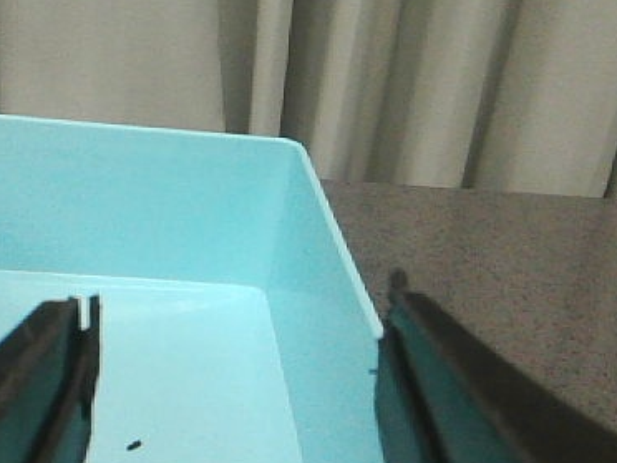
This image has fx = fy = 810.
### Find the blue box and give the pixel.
(306,228)

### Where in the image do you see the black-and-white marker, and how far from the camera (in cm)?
Can't see any black-and-white marker.

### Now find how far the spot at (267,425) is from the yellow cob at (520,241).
Not in the image.

